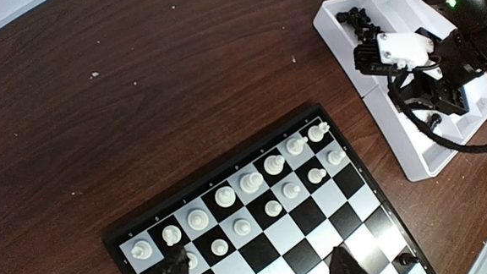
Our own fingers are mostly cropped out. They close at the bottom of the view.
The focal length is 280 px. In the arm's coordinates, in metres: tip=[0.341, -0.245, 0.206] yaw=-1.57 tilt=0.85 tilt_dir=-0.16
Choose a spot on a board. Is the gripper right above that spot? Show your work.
Board: pixel (275, 266)
Spot straight below the gripper: (226, 242)
Error right in the image ≈ 0.049 m
Error up in the image ≈ -0.025 m
Image right, in the arm's axes = (cos(yaw), sin(yaw)) = (cos(-1.57), sin(-1.57)) = (0.001, -1.000)
Image up, in the arm's axes = (-sin(yaw), cos(yaw)) = (1.000, 0.001)
Move = error right × image right + error up × image up = 0.049 × (0.001, -1.000) + (-0.025) × (1.000, 0.001) = (-0.025, -0.049) m
Target = tip + move = (0.341, -0.245) + (-0.025, -0.049) = (0.316, -0.294) m
Distance to move = √((-0.025)² + (-0.049)²) = 0.055 m
Lined up (within 0.02 m)? 0.055 ≥ 0.02, so no
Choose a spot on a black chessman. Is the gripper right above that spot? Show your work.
Black chessman: pixel (406, 260)
Spot straight below the gripper: (226, 242)
Error right in the image ≈ 0.210 m
Error up in the image ≈ -0.034 m
Image right, in the arm's axes = (cos(yaw), sin(yaw)) = (cos(-1.57), sin(-1.57)) = (0.001, -1.000)
Image up, in the arm's axes = (-sin(yaw), cos(yaw)) = (1.000, 0.001)
Move = error right × image right + error up × image up = 0.210 × (0.001, -1.000) + (-0.034) × (1.000, 0.001) = (-0.034, -0.210) m
Target = tip + move = (0.341, -0.245) + (-0.034, -0.210) = (0.307, -0.455) m
Distance to move = √((-0.034)² + (-0.210)²) = 0.213 m
Lined up (within 0.02 m)? 0.213 ≥ 0.02, so no
